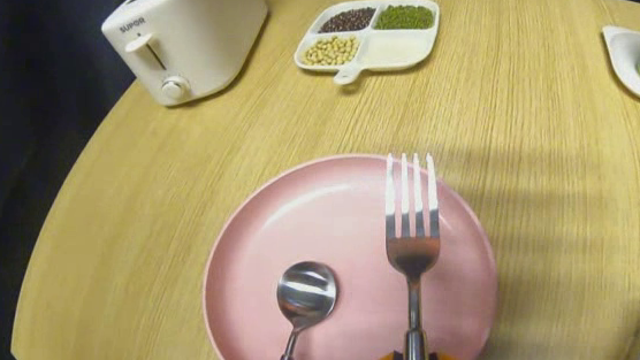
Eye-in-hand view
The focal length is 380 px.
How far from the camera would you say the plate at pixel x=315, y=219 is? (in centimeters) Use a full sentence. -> The camera is separated from the plate at pixel x=315, y=219 by 29.5 centimeters.
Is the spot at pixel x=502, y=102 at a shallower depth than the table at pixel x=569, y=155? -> nope
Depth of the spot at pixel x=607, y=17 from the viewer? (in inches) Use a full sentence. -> Seen from the camera, the spot at pixel x=607, y=17 lies at a depth of 13.5 inches.
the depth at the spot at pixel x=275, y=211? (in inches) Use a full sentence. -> Along the camera's viewing axis, the spot at pixel x=275, y=211 is 12.0 inches out.
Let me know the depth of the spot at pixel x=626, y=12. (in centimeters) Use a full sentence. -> Seen from the camera, the spot at pixel x=626, y=12 lies at a depth of 34.0 centimeters.
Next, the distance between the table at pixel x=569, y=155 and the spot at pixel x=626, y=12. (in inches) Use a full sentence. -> distance from the table at pixel x=569, y=155 to the spot at pixel x=626, y=12 is roughly 13.0 inches
